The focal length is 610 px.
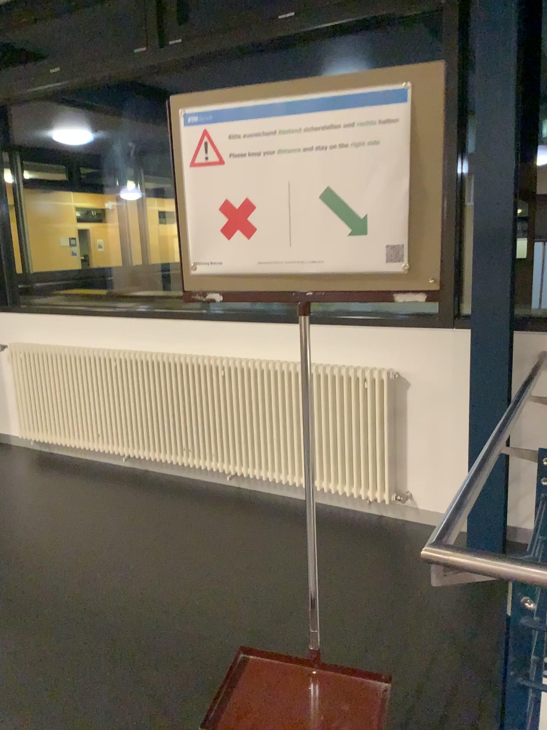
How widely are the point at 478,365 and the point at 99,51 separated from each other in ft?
9.95

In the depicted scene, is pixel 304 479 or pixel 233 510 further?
pixel 233 510

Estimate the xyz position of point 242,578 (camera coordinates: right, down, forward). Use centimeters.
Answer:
(-14, 102, 279)

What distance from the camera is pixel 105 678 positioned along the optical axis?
2.19 meters

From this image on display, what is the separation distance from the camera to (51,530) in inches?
131

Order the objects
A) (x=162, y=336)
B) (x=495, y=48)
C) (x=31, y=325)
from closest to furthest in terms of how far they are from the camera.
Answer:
(x=495, y=48) → (x=162, y=336) → (x=31, y=325)

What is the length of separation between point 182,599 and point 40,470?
2040 millimetres

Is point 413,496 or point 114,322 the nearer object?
point 413,496

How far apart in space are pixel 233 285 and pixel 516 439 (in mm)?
1588

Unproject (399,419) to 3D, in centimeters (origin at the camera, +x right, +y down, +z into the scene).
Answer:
(69, 34, 329)

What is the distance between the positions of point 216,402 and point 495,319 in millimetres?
1778

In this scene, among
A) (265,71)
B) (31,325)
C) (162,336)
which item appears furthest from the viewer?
(31,325)

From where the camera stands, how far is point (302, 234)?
3.57 feet

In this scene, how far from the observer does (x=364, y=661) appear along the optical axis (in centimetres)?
225

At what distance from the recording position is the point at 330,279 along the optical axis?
1.09 m

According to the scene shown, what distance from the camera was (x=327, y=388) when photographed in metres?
3.35

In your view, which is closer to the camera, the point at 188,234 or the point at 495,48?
the point at 188,234

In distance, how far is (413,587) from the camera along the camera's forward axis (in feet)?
8.73

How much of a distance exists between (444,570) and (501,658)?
10.9 inches

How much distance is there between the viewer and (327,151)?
3.41 feet

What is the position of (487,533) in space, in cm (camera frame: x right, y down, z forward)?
(104, 85, 294)

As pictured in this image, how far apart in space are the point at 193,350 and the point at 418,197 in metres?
2.88

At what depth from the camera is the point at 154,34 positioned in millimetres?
3545
